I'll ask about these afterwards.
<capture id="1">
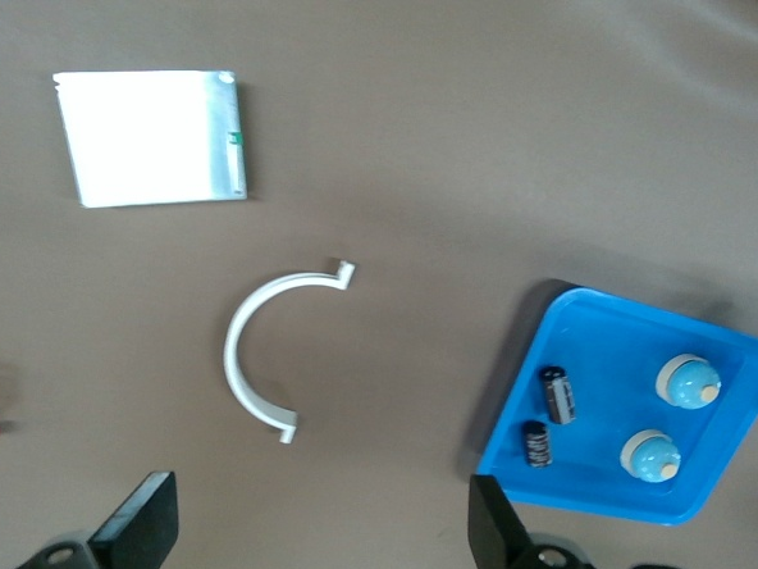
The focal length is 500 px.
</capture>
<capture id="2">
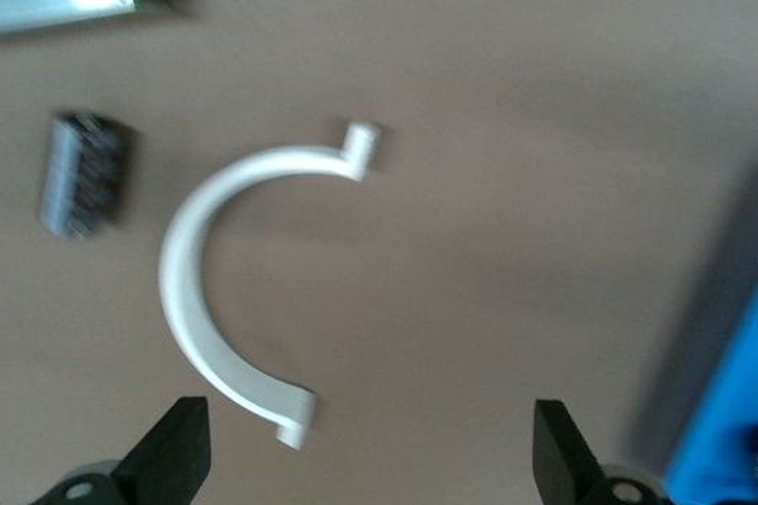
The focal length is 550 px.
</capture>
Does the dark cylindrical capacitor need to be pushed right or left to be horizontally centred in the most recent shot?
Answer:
right
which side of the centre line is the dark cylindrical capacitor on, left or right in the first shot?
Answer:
right
